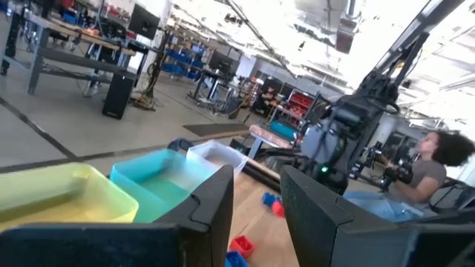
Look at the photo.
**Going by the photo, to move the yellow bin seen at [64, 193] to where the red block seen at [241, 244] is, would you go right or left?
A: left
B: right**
B

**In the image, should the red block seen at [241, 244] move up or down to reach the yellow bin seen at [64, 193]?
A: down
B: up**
B

